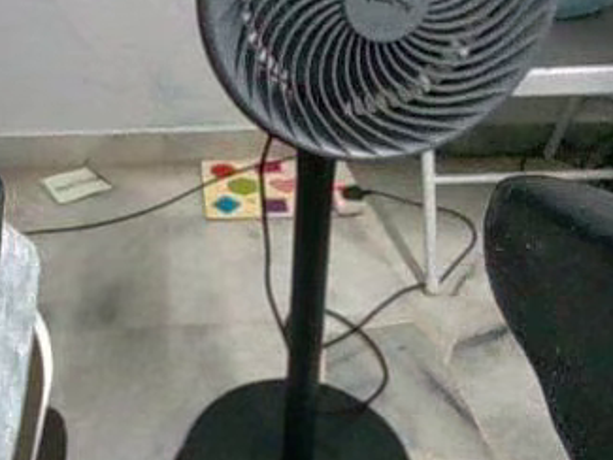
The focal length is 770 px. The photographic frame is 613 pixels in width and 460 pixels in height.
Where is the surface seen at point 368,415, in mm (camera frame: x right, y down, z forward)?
(77, 240, 1058)

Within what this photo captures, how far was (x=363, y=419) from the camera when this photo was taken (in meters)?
1.051

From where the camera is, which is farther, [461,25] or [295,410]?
[295,410]

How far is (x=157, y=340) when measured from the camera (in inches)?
45.51

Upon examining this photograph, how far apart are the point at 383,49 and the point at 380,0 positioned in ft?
0.129

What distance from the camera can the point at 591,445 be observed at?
3.48 inches

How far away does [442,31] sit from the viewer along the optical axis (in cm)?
57.1

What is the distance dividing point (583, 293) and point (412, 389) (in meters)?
1.071

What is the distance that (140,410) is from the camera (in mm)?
1055

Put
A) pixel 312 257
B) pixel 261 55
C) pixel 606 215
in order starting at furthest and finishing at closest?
pixel 312 257 → pixel 261 55 → pixel 606 215

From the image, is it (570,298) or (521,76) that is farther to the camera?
(521,76)

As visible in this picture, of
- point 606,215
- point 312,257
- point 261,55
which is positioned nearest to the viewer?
point 606,215

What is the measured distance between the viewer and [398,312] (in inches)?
49.05

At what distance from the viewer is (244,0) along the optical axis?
536 mm

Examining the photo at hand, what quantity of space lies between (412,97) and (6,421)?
0.400m

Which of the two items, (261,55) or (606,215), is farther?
(261,55)

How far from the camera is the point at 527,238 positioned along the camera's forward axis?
10.0 cm

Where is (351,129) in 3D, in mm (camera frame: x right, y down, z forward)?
(34, -77, 594)

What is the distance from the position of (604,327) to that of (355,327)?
3.741 feet

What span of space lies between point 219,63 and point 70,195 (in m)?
0.944

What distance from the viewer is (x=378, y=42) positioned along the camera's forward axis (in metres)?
0.556

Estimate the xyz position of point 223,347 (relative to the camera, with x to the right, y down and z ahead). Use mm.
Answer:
(-124, 173, 1155)

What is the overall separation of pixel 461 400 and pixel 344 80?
0.671 meters
